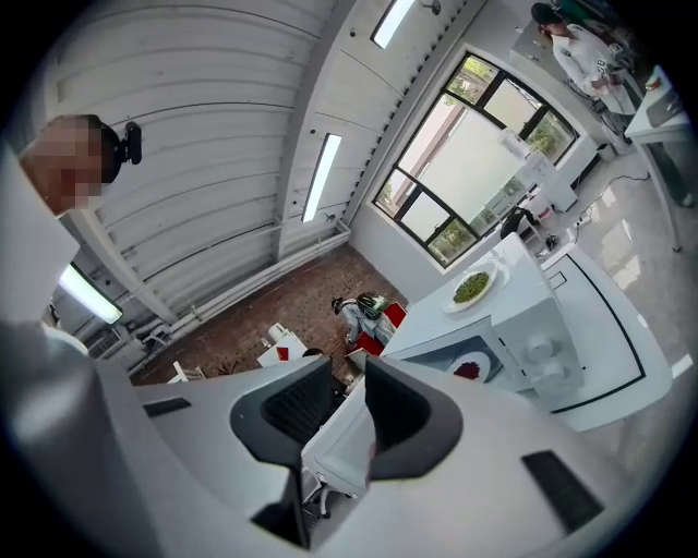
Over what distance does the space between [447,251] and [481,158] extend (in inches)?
72.41

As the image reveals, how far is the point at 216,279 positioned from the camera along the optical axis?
215.7 cm

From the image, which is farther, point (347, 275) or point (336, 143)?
point (347, 275)

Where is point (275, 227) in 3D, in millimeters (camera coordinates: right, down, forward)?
(-1027, -711, 2126)

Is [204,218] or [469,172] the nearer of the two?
[204,218]

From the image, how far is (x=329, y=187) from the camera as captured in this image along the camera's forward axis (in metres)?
2.677

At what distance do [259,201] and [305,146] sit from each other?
89.2 centimetres

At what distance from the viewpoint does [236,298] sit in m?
2.191

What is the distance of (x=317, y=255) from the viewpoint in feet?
11.543

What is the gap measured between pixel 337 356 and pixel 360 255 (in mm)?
2480

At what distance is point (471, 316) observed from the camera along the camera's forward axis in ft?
0.837

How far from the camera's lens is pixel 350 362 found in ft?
8.585

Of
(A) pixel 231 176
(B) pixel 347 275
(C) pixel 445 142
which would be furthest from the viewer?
(B) pixel 347 275

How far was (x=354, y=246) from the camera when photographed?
4.127m

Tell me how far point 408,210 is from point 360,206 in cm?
104.9

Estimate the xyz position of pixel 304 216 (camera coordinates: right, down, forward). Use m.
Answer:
(-0.612, -0.855, 2.150)

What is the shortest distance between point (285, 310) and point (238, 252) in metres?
1.200

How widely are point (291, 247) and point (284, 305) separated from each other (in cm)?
114.0

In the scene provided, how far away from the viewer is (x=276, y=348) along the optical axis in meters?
1.760

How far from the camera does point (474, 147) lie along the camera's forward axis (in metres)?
1.890

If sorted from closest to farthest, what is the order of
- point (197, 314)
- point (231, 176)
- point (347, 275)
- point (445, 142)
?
point (231, 176) < point (197, 314) < point (445, 142) < point (347, 275)

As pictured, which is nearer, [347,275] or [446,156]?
[446,156]

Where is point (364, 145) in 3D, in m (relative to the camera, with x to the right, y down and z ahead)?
(0.263, -2.252, 2.342)
